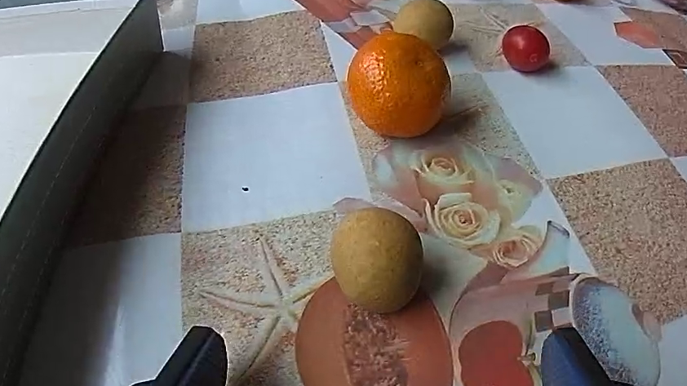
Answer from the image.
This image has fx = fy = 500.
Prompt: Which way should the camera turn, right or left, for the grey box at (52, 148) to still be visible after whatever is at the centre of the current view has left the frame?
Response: Left.

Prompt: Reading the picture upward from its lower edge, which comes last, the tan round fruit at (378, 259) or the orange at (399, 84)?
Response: The orange.

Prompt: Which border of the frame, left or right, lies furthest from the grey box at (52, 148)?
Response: Right.

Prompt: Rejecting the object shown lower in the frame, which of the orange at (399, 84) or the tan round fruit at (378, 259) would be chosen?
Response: The orange.

